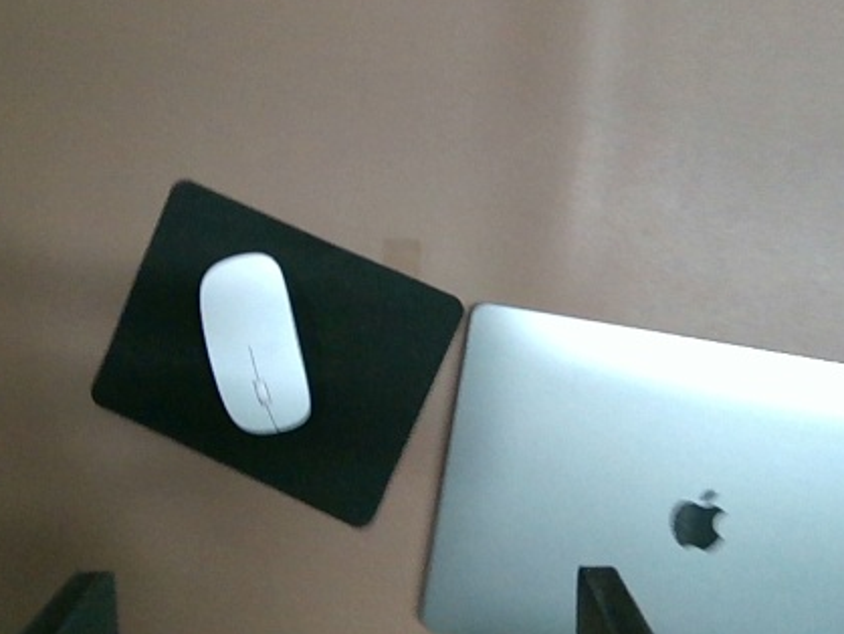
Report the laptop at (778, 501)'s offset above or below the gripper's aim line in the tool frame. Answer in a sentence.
It's 4 inches down.
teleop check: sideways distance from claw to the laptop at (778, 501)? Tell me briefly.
Looks like 9 inches to the right.
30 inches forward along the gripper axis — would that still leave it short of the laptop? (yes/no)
No
